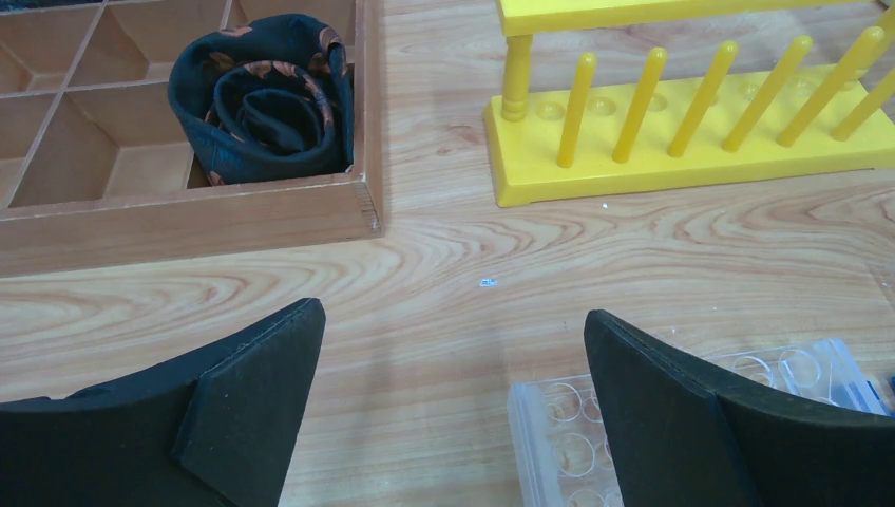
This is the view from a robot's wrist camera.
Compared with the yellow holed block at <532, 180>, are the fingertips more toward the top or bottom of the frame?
The fingertips are closer to the bottom edge than the yellow holed block at <532, 180>.
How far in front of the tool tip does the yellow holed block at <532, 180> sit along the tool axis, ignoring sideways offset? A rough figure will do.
Still 0.11 m.
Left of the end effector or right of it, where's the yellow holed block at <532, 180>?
Easy: right.
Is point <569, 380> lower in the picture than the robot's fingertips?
Yes.
